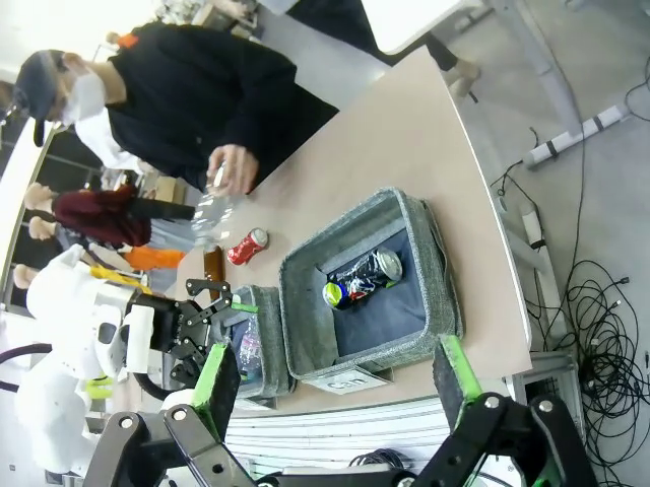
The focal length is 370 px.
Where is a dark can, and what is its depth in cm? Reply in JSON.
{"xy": [378, 269], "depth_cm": 52.7}
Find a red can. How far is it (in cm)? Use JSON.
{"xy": [256, 240], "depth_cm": 85.4}
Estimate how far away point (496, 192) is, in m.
1.461
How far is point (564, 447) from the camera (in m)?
0.068
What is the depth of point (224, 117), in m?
0.852
